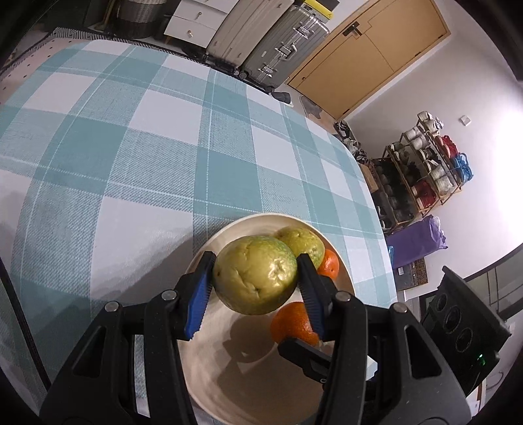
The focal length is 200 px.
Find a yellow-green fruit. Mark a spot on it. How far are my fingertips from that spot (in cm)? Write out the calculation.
Where the fingertips would meet: pixel (256, 257), depth ≈ 13.1 cm
Yellow-green fruit: pixel (257, 275), depth ≈ 9.2 cm
Forward = object depth - fingertip depth = 9.2 - 13.1 = -3.9 cm
Right of the fingertips ≈ 0.0 cm
Down from the fingertips ≈ -0.1 cm
Distance = √(forward² + right² + down²) = √((-3.9)² + 0.0² + (-0.1)²) = 3.9 cm
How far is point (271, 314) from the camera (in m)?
0.153
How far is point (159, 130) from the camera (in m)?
0.173
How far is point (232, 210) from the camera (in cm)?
18.5
